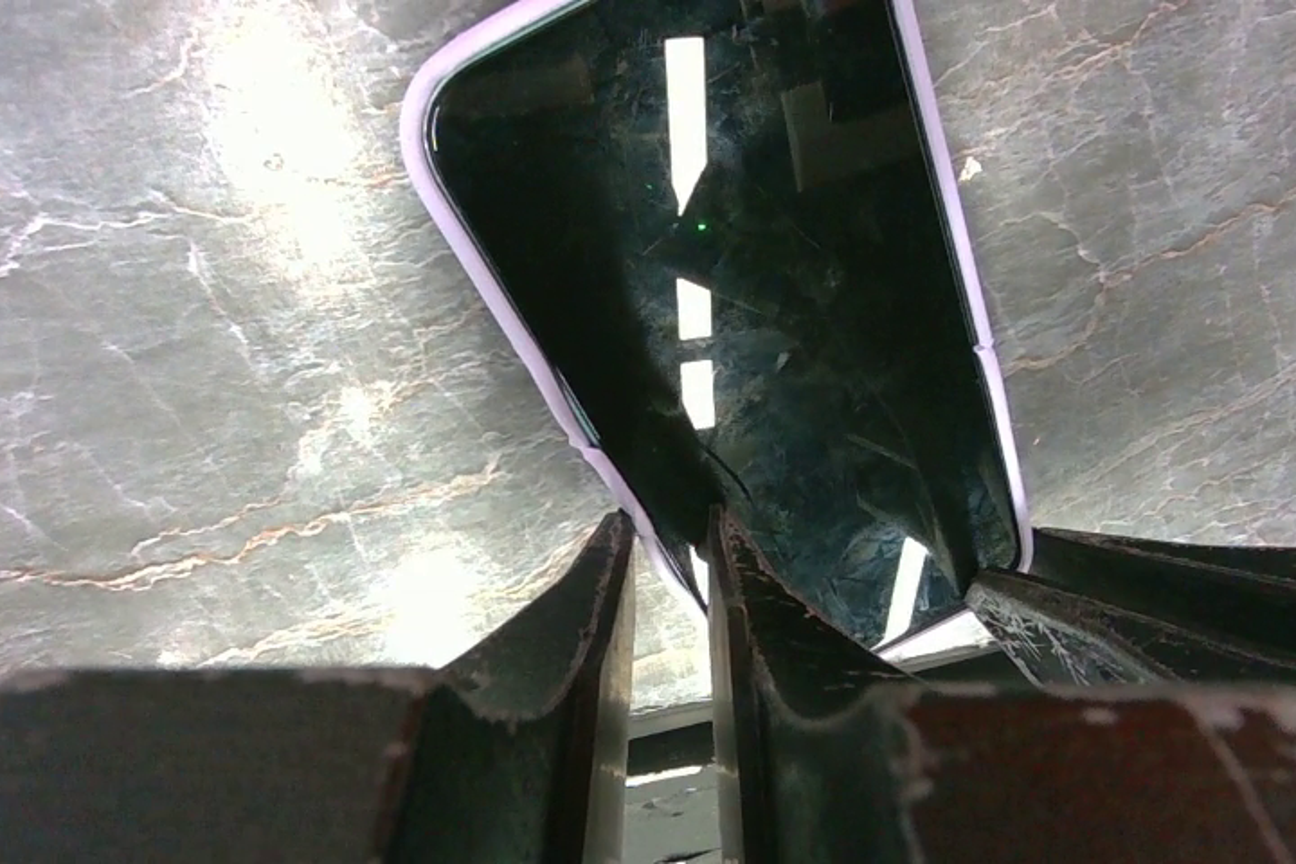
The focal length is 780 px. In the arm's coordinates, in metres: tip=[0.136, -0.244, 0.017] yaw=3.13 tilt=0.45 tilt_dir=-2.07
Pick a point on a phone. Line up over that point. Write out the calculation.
Phone: pixel (677, 161)
Spot straight below the gripper: (664, 509)
Gap right in the image: about 0.002 m
Gap up in the image: about 0.066 m
Image right, in the arm's axes = (cos(yaw), sin(yaw)) = (cos(3.13), sin(3.13)) = (-1.000, 0.012)
Image up, in the arm's axes = (-sin(yaw), cos(yaw)) = (-0.012, -1.000)
Move = gap right * image right + gap up * image up = 0.002 * (-1.000, 0.012) + 0.066 * (-0.012, -1.000) = (-0.003, -0.066) m
Goal = tip + move = (0.136, -0.244) + (-0.003, -0.066) = (0.133, -0.310) m
Distance to move = sqrt((-0.003)^2 + (-0.066)^2) = 0.066 m
Lined up to begin with (within 0.02 m)? 0.066 >= 0.02, so no
